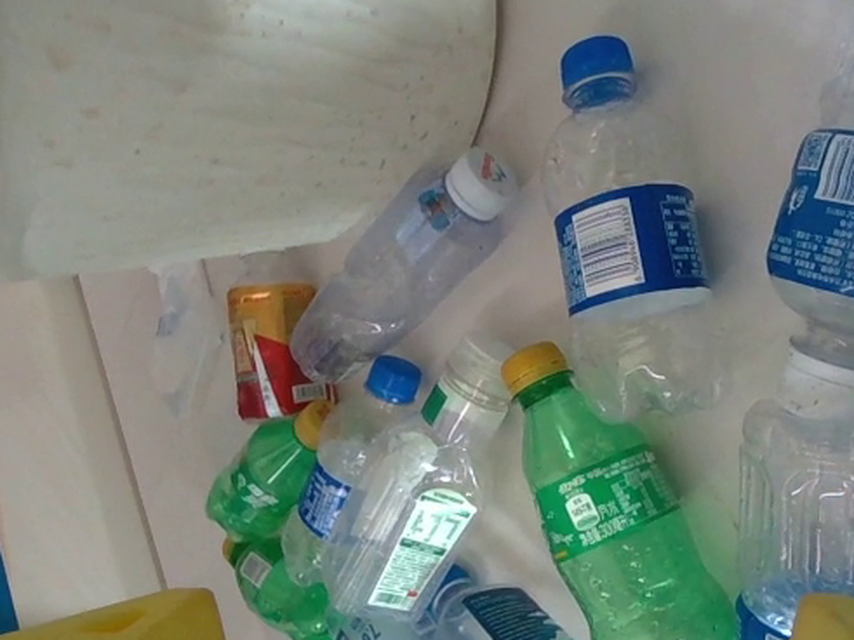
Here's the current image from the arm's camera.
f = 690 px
**Question:** With a dark bar growing down from the image's top, would the blue-labelled bottle near (618, 193) stay uncovered longer than the green bottle near (658, 611)?
**Answer:** no

**Question:** Suppose a camera move to centre the green bottle near (658, 611) is too large. Which side of centre will the green bottle near (658, 611) end up on, right or left?
**Answer:** left

**Question:** To blur out the blue-labelled bottle near (618, 193) for privacy, which half of the image can stay sharp, left or right?
**Answer:** left

